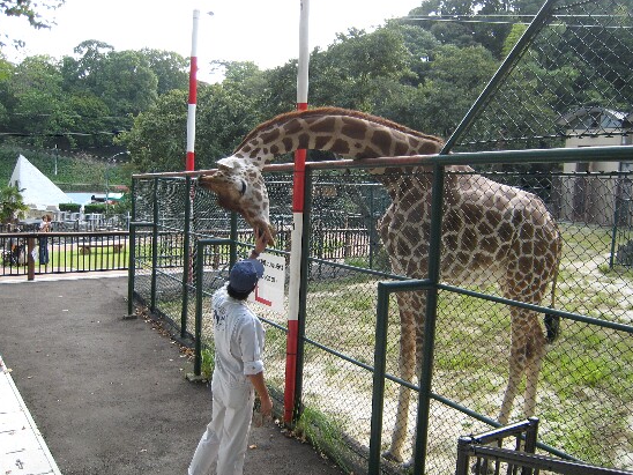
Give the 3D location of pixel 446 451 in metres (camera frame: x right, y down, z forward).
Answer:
(1.01, 1.67, 4.57)

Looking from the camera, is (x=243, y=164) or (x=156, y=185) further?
(x=156, y=185)

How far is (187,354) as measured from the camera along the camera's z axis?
7.32 m

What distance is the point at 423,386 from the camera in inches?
146

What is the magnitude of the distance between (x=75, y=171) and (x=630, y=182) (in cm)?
6838

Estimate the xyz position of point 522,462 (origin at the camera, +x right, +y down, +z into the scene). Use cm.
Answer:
(68, 74, 192)

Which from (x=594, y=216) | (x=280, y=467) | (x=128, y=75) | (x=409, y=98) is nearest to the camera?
(x=594, y=216)

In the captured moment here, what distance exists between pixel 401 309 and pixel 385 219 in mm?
706

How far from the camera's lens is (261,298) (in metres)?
5.36

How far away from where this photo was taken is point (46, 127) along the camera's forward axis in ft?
210

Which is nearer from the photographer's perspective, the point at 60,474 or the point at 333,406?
the point at 60,474

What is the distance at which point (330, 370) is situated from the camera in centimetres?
605

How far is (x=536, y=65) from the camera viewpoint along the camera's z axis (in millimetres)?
4409

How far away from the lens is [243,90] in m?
25.7

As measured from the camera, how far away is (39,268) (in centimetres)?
1544

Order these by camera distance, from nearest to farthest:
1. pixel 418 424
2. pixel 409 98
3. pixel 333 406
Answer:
pixel 418 424
pixel 333 406
pixel 409 98

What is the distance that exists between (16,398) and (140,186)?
504cm

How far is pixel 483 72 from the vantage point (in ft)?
74.4

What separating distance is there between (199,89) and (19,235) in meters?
17.3

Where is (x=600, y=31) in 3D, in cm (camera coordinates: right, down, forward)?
(152, -110, 315)

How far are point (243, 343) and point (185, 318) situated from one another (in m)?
4.43

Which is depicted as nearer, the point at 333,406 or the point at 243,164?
the point at 243,164

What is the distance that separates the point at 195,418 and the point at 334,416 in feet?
4.13
